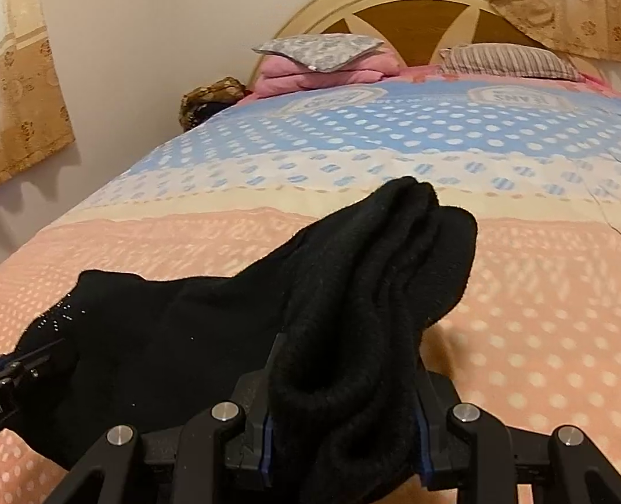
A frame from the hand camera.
Q: 50cm: is the surface at column 516, row 309 farther than that from the camera? True or false?
A: false
Q: For the surface at column 229, row 16 and the surface at column 600, row 258, which is farther from the camera?
A: the surface at column 229, row 16
Q: From where this photo was taken, how far away is the surface at column 569, row 35 (cm)?
A: around 109.8cm
